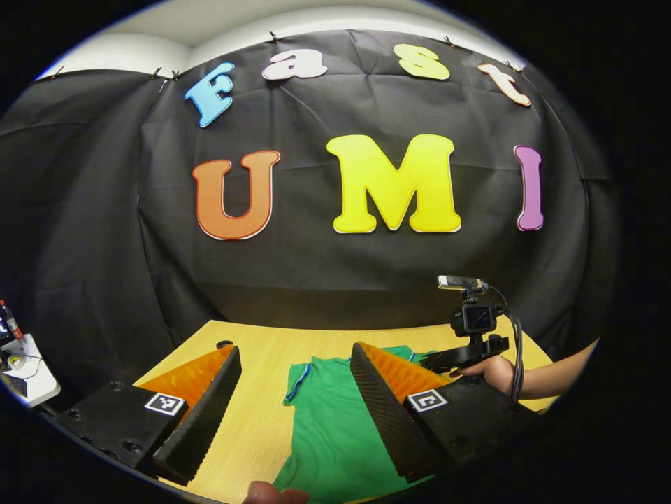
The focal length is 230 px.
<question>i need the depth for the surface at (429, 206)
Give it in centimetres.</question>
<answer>53</answer>
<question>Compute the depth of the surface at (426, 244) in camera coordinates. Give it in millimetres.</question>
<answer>551</answer>
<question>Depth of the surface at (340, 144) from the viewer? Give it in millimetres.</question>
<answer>526</answer>
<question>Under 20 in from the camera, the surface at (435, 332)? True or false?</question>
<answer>False.</answer>
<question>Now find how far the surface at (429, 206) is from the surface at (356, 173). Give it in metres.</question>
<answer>0.21</answer>
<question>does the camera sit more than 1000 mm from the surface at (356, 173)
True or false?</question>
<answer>False.</answer>
